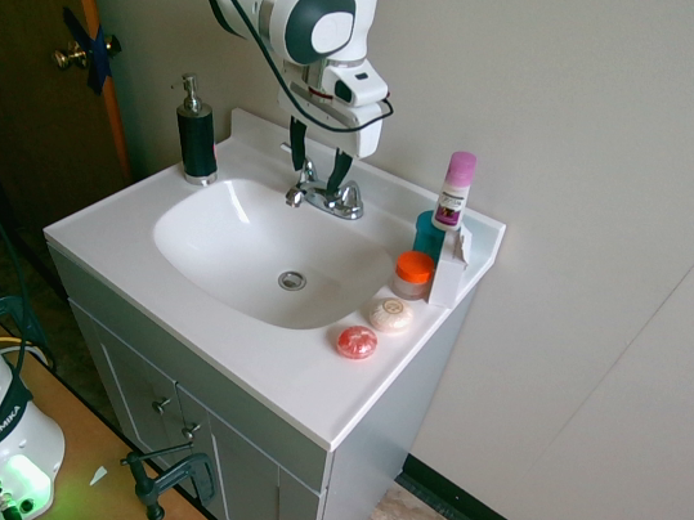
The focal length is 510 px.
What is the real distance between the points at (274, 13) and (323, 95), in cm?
16.1
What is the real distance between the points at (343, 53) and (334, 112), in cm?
8.7
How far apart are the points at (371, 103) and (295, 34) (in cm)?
16.0
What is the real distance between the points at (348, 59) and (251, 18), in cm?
14.1
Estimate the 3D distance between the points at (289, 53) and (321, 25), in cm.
4.9
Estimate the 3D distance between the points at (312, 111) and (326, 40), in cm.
16.8
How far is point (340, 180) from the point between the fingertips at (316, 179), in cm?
5.8
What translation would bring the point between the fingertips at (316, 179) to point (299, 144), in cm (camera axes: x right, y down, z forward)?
-2.8, -5.2, -2.0
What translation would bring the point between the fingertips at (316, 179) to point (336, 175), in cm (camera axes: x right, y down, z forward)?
3.0, 0.9, -6.1
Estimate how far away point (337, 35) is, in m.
0.606
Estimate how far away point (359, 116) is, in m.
0.688
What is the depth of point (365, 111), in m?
0.687
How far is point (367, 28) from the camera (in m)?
0.665
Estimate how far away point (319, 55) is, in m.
0.612
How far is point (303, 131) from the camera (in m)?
0.821
